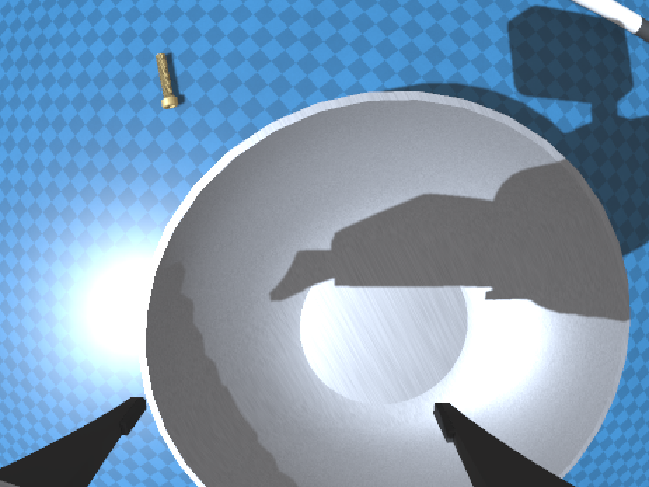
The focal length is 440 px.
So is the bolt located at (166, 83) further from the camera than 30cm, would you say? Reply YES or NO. NO
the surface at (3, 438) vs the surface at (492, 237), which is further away That would be the surface at (3, 438).
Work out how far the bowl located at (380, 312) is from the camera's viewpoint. Approximately 19.8cm.
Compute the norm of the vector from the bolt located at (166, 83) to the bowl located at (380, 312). Estimated: 14.5cm.
